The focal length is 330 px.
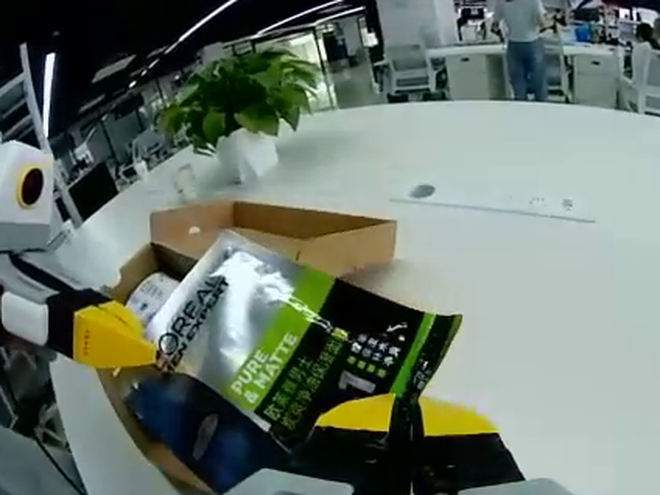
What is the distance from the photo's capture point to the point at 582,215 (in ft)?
1.02

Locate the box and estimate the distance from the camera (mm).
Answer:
[280,240], 437 mm

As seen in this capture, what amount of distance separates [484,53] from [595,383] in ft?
10.20

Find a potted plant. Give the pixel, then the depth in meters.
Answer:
[242,100], 0.633 meters

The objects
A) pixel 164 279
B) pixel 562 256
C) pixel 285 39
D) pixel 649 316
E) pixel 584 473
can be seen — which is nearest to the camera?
pixel 584 473

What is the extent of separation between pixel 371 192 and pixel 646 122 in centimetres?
71.3

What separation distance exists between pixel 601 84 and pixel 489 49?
44.82 inches

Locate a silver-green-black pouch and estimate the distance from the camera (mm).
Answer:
(288, 349), 146 mm

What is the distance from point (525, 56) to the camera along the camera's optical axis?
6.312ft

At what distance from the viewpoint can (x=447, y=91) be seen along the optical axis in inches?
109.15

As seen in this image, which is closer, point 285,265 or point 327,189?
point 285,265

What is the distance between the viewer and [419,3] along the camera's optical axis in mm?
4025

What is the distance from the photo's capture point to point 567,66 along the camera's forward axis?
1.98 m

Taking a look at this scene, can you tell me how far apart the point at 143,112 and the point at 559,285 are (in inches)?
277.68

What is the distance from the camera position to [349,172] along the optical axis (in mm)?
617

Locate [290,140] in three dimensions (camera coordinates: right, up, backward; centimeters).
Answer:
(-13.1, 32.3, -97.4)

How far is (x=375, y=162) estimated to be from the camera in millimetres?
614

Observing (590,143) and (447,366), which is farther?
(590,143)

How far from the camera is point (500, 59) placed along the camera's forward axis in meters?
2.50

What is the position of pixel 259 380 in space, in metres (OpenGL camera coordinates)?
(-0.035, -0.060, -0.140)
